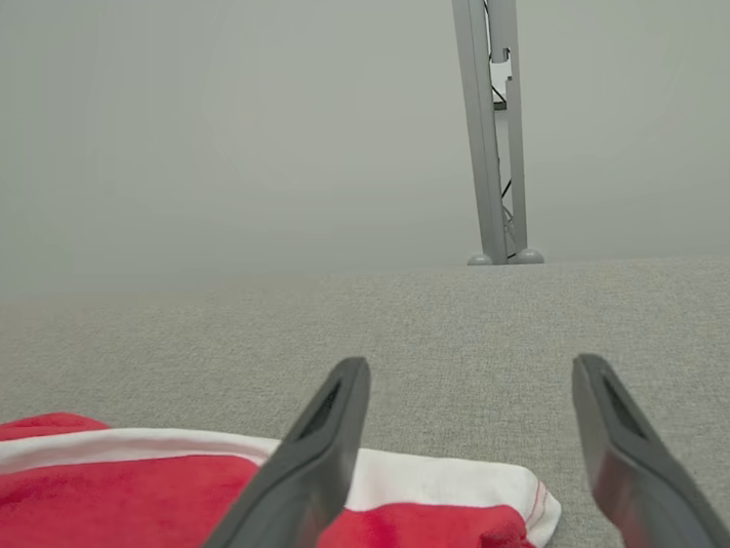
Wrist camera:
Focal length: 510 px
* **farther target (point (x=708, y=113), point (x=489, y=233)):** point (x=489, y=233)
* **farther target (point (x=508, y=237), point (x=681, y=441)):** point (x=508, y=237)
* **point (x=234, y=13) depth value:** 68.2 centimetres
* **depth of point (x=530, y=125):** 63.7 centimetres
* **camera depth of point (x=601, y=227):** 66.3 centimetres
